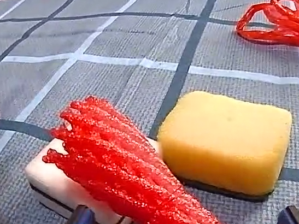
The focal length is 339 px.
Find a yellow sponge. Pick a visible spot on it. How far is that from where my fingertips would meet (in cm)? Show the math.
Where the fingertips would meet: pixel (186, 220), depth ≈ 12.9 cm
Yellow sponge: pixel (226, 144), depth ≈ 16.9 cm
Ahead = object depth - fingertip depth = 16.9 - 12.9 = 4.0 cm
Right of the fingertips ≈ 2.0 cm
Down from the fingertips ≈ -2.8 cm
Total distance = √(ahead² + right² + down²) = √(4.0² + 2.0² + (-2.8)²) = 5.3 cm
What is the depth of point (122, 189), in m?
0.122
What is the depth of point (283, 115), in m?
0.185
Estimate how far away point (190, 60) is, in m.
0.293
